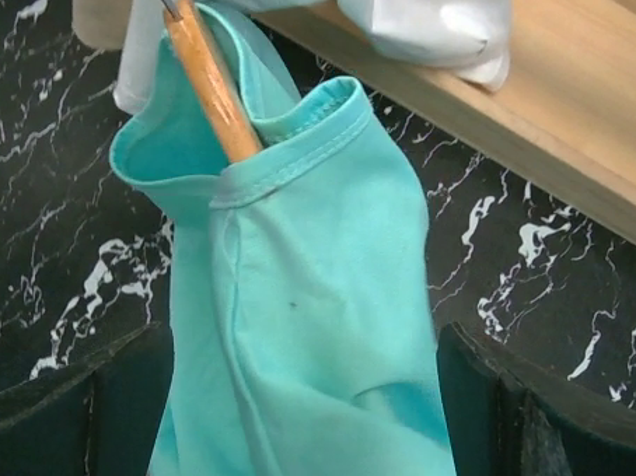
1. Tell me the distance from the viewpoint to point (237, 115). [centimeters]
~19.7 cm
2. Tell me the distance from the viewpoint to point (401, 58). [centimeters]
~42.2 cm
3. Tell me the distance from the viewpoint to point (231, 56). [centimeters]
~21.7 cm
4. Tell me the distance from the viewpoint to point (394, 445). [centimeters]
~18.7 cm
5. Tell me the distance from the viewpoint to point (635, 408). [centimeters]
~45.1 cm
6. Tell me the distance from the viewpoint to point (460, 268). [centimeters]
~47.1 cm
